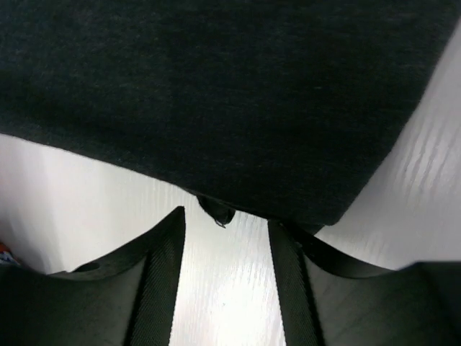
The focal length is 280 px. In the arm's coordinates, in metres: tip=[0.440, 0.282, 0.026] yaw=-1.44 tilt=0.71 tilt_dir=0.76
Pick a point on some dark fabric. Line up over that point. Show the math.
Dark fabric: pixel (268, 107)
Going straight down, the gripper lands at: (224, 211)
Error right in the image: about 0.025 m
Error up in the image: about 0.055 m
Image right, in the arm's axes = (cos(yaw), sin(yaw)) = (cos(-1.44), sin(-1.44)) = (0.130, -0.991)
Image up, in the arm's axes = (-sin(yaw), cos(yaw)) = (0.991, 0.130)
Move = error right * image right + error up * image up = 0.025 * (0.130, -0.991) + 0.055 * (0.991, 0.130) = (0.058, -0.018) m
Target = tip + move = (0.440, 0.282) + (0.058, -0.018) = (0.498, 0.264) m
Distance to move = sqrt(0.058^2 + (-0.018)^2) = 0.061 m
Lined up already (within 0.02 m)? 0.061 >= 0.02, so no
